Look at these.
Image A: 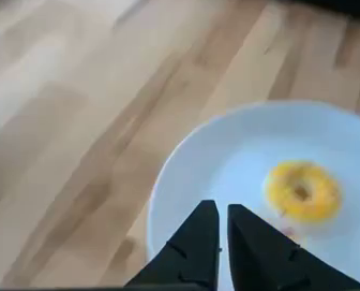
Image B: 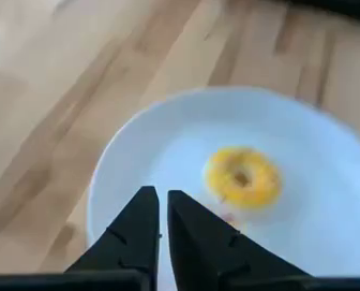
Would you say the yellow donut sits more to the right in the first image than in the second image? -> yes
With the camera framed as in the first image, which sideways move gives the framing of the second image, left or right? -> right
